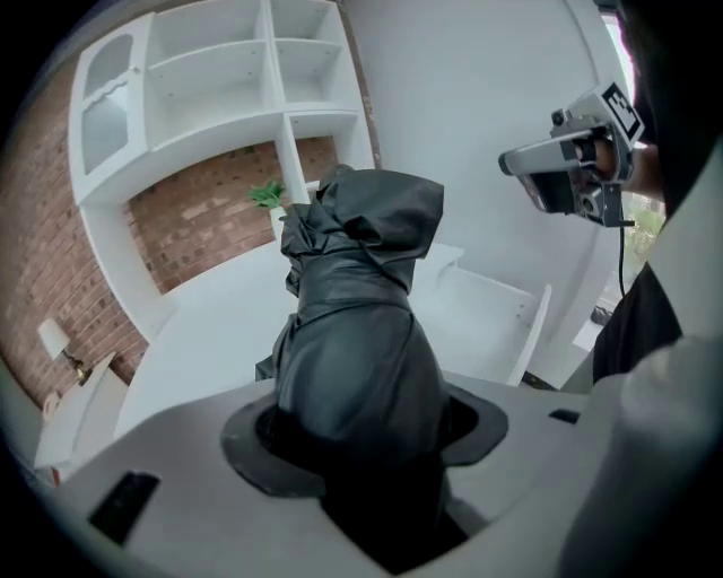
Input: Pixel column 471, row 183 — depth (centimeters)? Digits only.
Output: 63.0
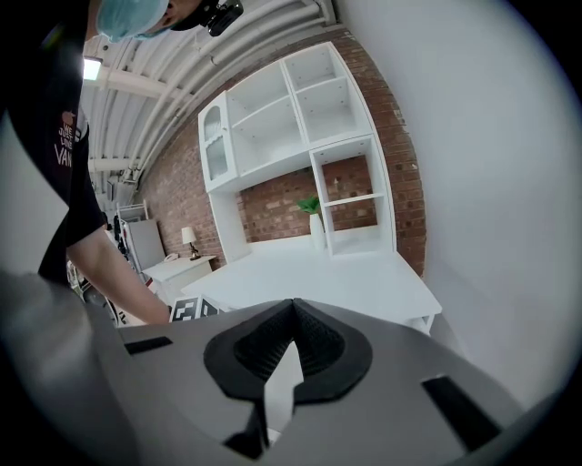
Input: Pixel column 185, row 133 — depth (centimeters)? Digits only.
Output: 130.1
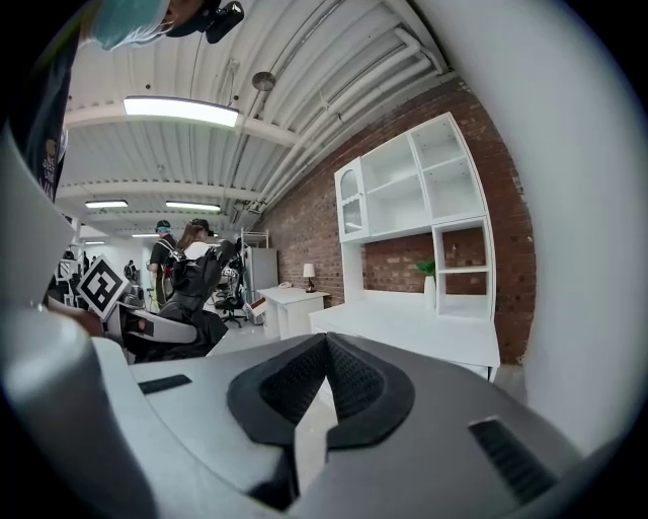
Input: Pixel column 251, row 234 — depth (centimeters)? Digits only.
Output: 343.3
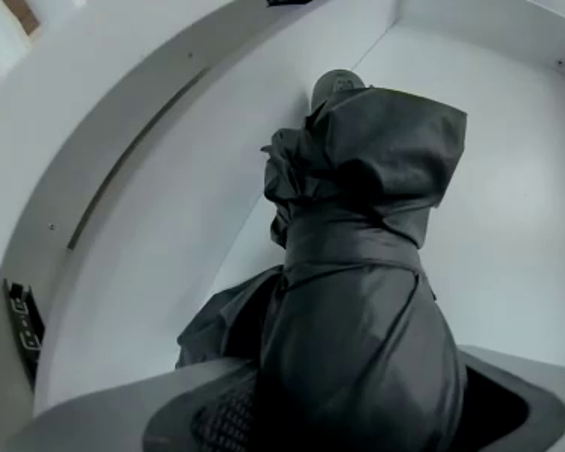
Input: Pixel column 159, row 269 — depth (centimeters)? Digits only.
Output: 15.7
